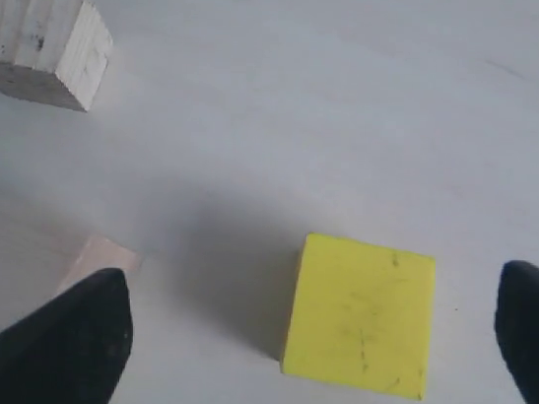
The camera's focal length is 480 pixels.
Question: Would shoving the yellow cube at x=359, y=332 rightward bring it closer to the middle of the picture?
Answer: no

Question: From the camera's view, does putting your hand on the left side of the small pale wood cube at x=51, y=35 and pushing move the small pale wood cube at x=51, y=35 toward the yellow cube at x=359, y=332?
Answer: yes

Question: To approach the small pale wood cube at x=51, y=35 from its side facing away from the gripper, should you come in from the right or left, in the camera's view?
Answer: left

